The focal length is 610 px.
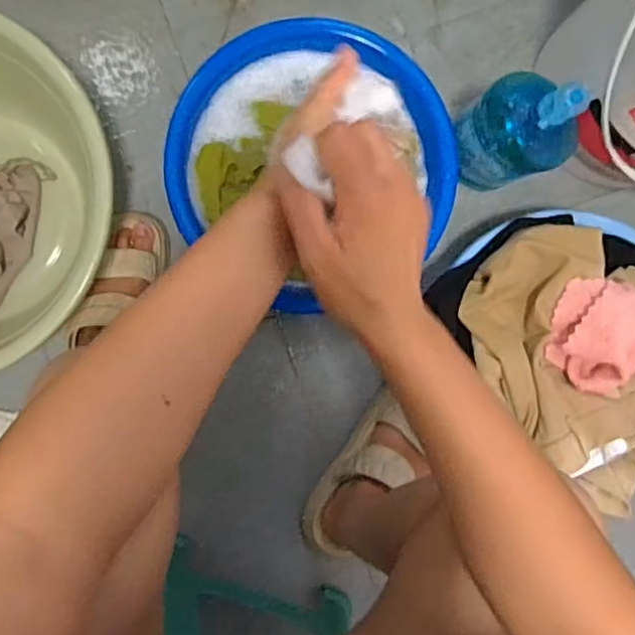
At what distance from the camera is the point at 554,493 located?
352 mm

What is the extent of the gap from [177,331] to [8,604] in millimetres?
136

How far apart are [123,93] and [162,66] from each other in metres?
0.06

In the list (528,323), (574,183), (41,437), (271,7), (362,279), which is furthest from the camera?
(574,183)

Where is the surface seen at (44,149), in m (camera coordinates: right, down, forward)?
(-0.354, -0.218, 0.764)

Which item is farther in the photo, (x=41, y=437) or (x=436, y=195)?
(x=436, y=195)

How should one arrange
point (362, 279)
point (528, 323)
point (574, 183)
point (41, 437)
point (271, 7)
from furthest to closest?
point (574, 183) → point (271, 7) → point (528, 323) → point (362, 279) → point (41, 437)

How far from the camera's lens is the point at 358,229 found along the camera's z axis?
1.073 ft

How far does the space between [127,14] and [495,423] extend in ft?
2.25

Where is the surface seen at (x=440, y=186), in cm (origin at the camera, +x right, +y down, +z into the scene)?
(14.8, -16.0, 74.8)

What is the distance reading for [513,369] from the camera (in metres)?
0.69

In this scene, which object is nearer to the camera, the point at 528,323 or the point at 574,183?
the point at 528,323

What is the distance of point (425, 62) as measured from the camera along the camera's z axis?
80.6 cm

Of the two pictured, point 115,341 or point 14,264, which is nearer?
point 115,341

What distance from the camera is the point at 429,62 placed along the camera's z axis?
2.646ft

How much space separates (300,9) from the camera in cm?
77.8

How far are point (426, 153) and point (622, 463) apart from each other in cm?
42.8

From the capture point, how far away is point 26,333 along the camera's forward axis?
0.65 metres

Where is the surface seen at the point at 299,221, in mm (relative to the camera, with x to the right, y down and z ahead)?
(-10, -51, 325)

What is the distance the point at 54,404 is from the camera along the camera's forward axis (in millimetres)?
287

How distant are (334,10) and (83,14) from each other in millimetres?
322

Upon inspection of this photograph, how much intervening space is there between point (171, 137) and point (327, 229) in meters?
0.45

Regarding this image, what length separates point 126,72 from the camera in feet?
2.41
